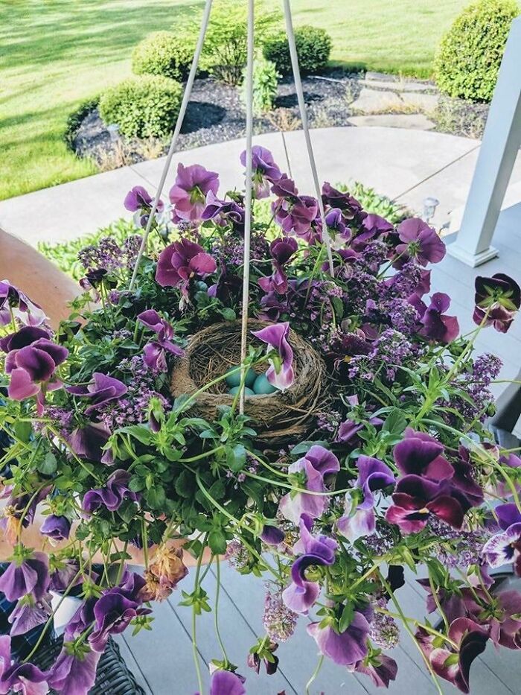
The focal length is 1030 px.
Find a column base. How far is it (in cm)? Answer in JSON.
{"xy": [471, 256], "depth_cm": 378.4}
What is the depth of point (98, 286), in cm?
177.5
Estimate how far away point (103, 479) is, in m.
1.603
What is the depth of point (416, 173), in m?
5.582
